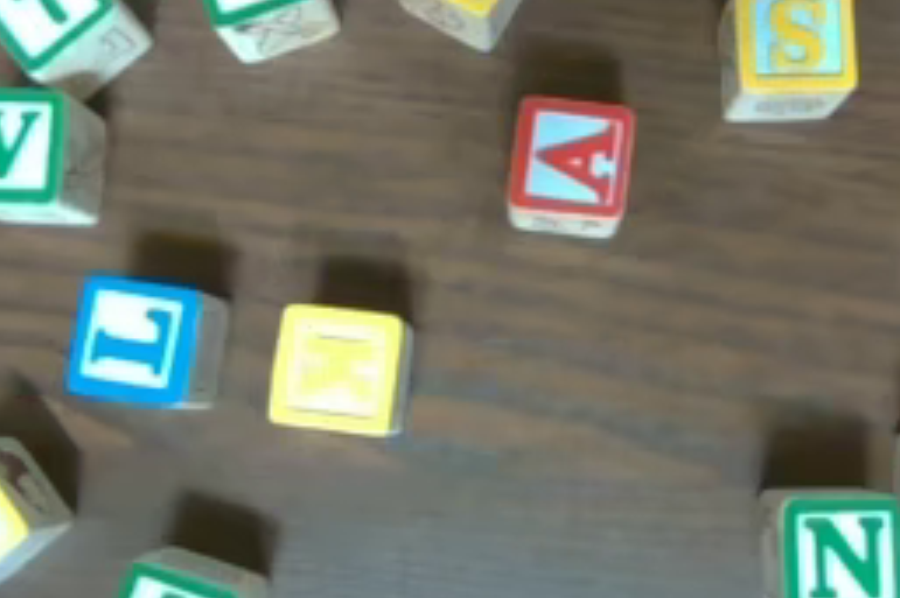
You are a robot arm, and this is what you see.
The breadth of the yellow block seen at (337, 365) is about 0.032 m.
